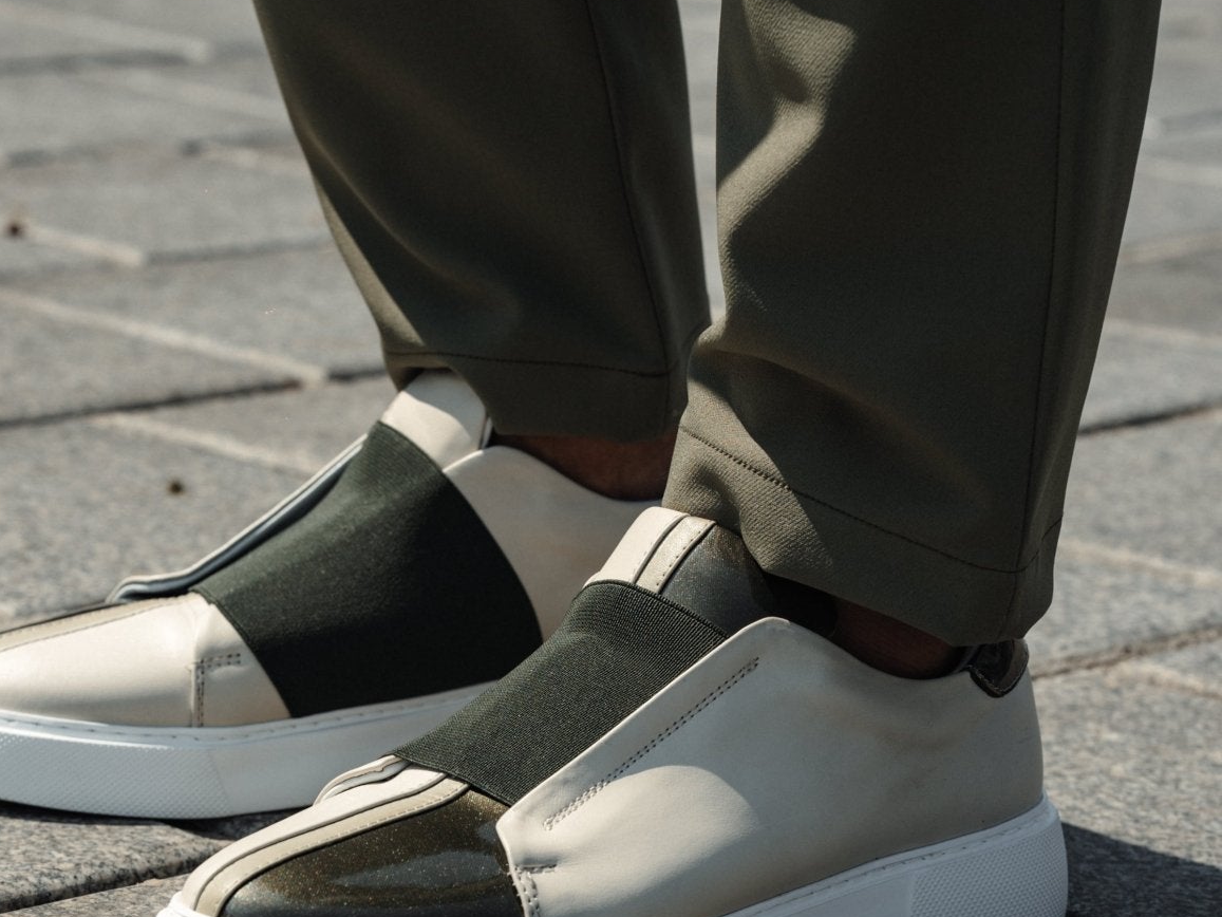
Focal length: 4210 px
- camera depth of the shoe toe cap at (82, 667): 4.8 feet
- the leather upper at (652, 788) depth estimate: 4.3 feet
